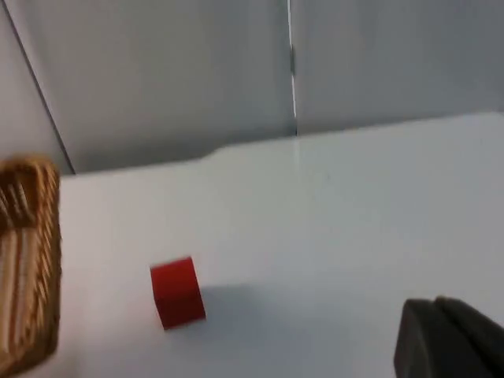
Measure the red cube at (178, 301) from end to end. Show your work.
Real span ≈ 6.9 cm
Edge pixels: (169, 263), (184, 323)
Span in the image = √((184 − 169)² + (323 − 263)²) = 62 px
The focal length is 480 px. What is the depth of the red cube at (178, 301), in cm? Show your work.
Depth = focal length × real span ÷ span in the image = 480 × 6.9 ÷ 62 = 53.4 cm
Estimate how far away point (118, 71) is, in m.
0.775
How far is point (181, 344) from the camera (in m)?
0.523
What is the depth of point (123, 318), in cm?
56.0
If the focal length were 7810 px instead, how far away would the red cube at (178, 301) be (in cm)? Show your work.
Depth = focal length × real span ÷ span in the image = 7810 × 6.9 ÷ 62 = 869.2 cm
